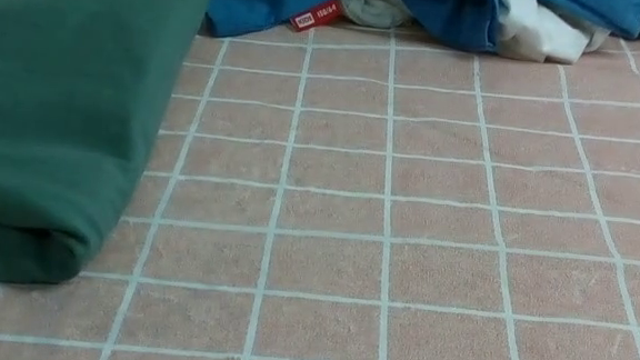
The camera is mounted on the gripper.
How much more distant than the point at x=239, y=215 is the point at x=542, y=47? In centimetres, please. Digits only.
14.7
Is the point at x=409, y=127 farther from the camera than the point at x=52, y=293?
Yes
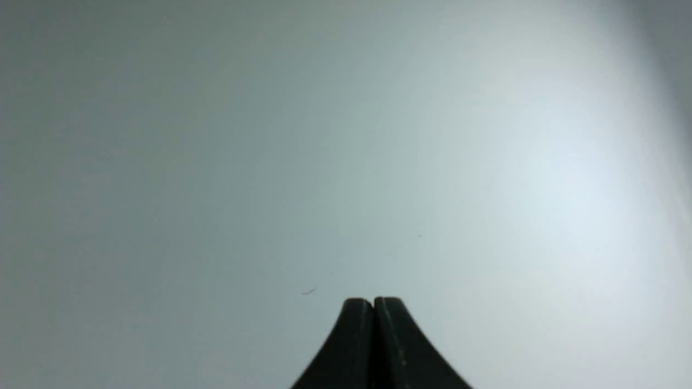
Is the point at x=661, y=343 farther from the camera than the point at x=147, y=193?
Yes
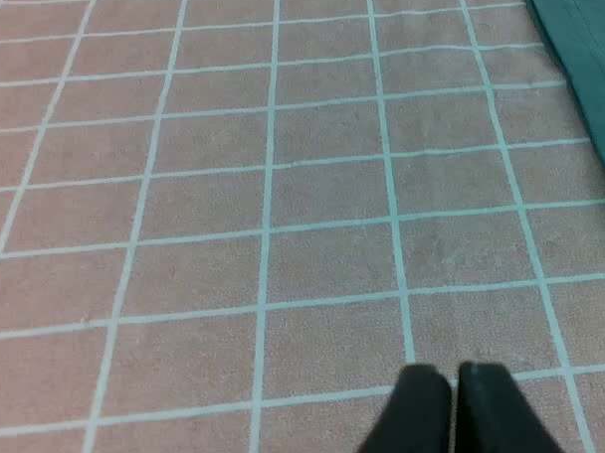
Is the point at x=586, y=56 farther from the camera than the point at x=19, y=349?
Yes
